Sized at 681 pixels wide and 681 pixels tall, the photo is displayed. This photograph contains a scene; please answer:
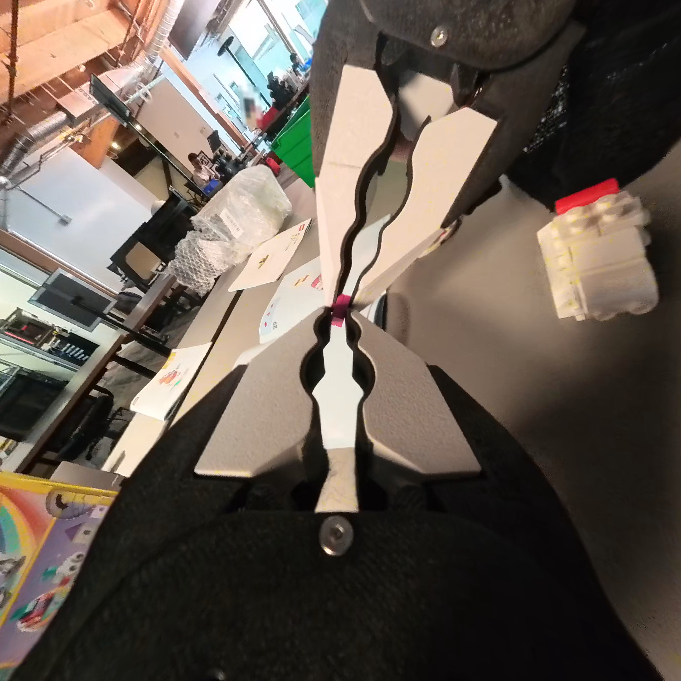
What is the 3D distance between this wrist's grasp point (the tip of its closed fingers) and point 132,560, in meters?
0.12

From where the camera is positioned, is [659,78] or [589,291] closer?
[589,291]

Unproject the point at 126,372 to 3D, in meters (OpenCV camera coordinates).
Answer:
(-3.269, 0.486, 4.370)

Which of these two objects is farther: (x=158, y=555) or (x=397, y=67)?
(x=397, y=67)

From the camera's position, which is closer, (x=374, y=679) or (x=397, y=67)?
(x=374, y=679)

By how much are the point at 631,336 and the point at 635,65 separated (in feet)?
0.45

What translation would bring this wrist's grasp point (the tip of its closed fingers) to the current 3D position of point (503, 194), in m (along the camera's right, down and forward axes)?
(0.126, -0.098, 0.069)

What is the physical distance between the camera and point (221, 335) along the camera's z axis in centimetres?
44.1

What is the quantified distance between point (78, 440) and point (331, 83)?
2.96m

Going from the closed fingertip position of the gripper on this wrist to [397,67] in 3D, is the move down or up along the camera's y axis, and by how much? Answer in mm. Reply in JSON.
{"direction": "up", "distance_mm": 92}

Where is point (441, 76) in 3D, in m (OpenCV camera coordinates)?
(0.041, -0.107, 0.115)

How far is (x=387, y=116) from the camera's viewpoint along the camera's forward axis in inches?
4.52

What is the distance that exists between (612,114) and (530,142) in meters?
0.05

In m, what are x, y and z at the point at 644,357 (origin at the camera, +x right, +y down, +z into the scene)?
(0.124, 0.007, 0.116)

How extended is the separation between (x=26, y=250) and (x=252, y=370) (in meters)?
5.46

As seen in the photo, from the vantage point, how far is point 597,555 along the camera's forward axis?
0.315ft

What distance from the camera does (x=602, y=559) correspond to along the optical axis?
0.10 m

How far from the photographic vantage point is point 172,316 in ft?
14.61

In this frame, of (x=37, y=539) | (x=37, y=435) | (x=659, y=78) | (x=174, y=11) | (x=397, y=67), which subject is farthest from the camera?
(x=174, y=11)

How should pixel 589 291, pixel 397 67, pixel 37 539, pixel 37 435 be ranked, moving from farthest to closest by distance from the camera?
pixel 37 435 > pixel 37 539 > pixel 397 67 > pixel 589 291

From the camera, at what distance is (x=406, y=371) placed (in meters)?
0.09

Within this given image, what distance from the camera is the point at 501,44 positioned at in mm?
97

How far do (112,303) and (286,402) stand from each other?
2.16 m

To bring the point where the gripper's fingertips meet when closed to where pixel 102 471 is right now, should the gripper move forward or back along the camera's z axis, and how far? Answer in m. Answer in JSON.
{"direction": "forward", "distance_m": 0.250}

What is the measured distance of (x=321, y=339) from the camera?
0.12m

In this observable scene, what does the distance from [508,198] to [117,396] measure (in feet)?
15.45

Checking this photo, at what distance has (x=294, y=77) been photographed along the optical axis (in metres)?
3.83
